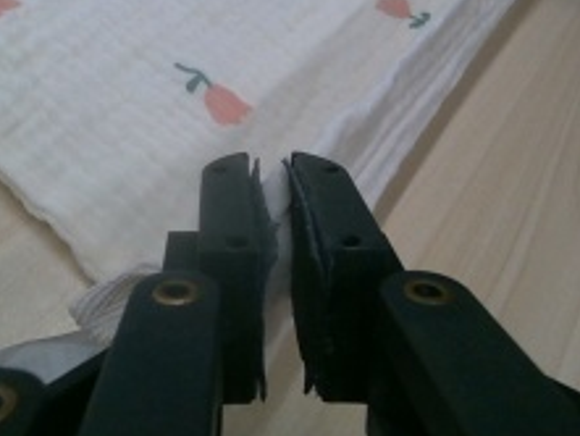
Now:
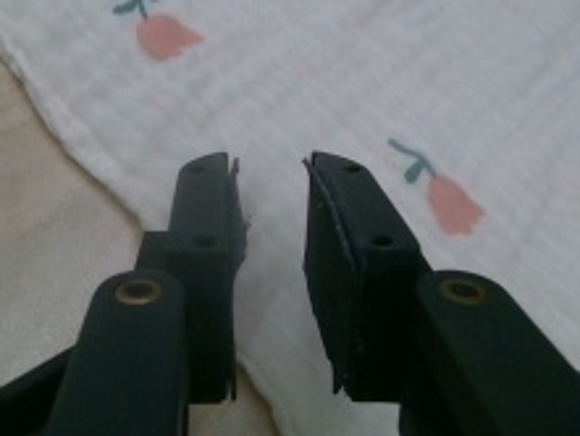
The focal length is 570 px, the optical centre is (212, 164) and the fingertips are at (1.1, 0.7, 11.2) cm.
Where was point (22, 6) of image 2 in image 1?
out of view
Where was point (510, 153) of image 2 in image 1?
[278, 69]
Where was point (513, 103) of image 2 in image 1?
[283, 35]
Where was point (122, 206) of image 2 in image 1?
out of view
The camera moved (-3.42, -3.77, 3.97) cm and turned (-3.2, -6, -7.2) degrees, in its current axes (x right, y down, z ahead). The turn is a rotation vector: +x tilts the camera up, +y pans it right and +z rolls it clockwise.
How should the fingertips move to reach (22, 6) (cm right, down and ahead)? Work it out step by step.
Match in image 1: out of view, so can't triangulate
Depth ≈ 14.8 cm
Right of the camera = (x − centre x) × depth / focal length = (22 − 212) × 14.8 / 570 = -4.9 cm
Down from the camera = (y − centre y) × depth / focal length = (6 − 164) × 14.8 / 570 = -4.1 cm
Offset = (right, down, depth) − fingertips = (-4.9, -4.1, 14.8) − (1.1, 0.7, 11.2) = (-6.0, -4.8, 3.6) cm
Between the fingers? no
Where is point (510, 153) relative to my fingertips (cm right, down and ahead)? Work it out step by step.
Match in image 1: (278, 69)
Lens distortion: small
With the camera's turn undone = (278, 69) rotated by (3.2, 6, 7.2) degrees = (354, 47)
Shift in x = 354 − 510 = -156 px
Pixels from centre = 354 − 212 = 142 px
Depth = (focal length × move right − pixels from centre × move ahead) / shift = (570 × (-3.42) − 142 × 3.97) / (-156) = (-1949.4 − 563.74) / (-156) = -2513.14 / (-156) = 16.1 cm
Right of the camera = (x − centre x) × depth / focal length = (510 − 212) × 16.1 / 570 = 8.4 cm
Down from the camera = (y − centre y) × depth / focal length = (153 − 164) × 16.1 / 570 = -0.3 cm
Offset = (right, down, depth) − fingertips = (8.4, -0.3, 16.1) − (1.1, 0.7, 11.2) = (7.3, -1.0, 4.9) cm
Between the fingers? no
